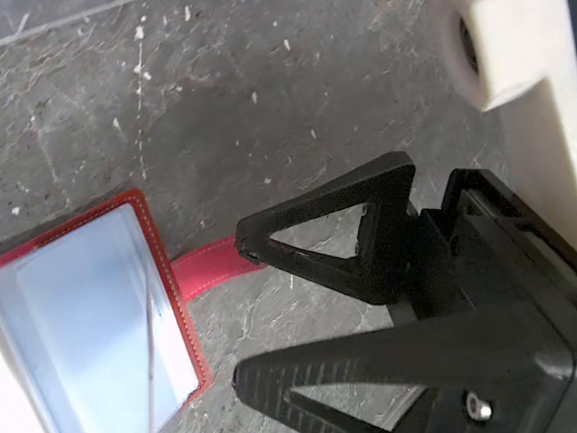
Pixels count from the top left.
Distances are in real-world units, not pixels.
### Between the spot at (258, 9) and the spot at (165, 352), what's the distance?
20.5 centimetres

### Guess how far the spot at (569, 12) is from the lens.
14.6 centimetres

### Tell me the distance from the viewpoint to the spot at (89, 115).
21.9 centimetres

